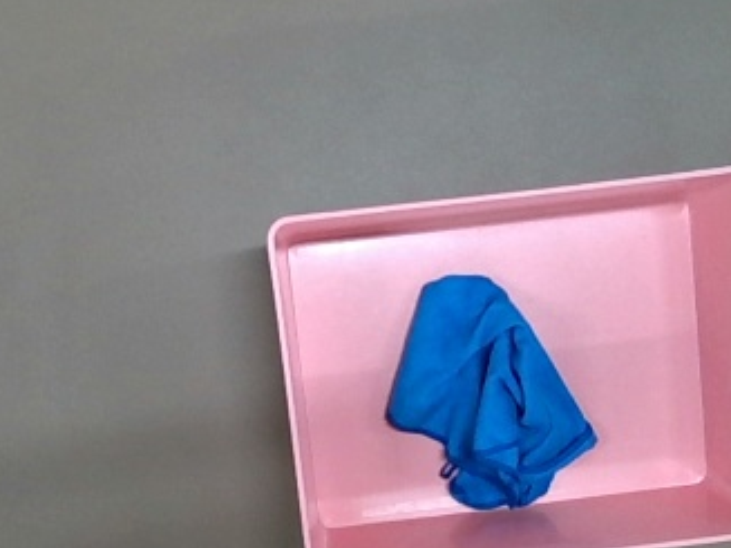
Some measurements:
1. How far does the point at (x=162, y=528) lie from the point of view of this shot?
That's 630 mm.
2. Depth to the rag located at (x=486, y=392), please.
I'd say 601 mm.
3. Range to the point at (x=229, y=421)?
633 mm.
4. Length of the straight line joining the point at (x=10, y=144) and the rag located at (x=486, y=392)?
approx 382 mm
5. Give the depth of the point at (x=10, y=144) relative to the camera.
Estimated at 621 mm.
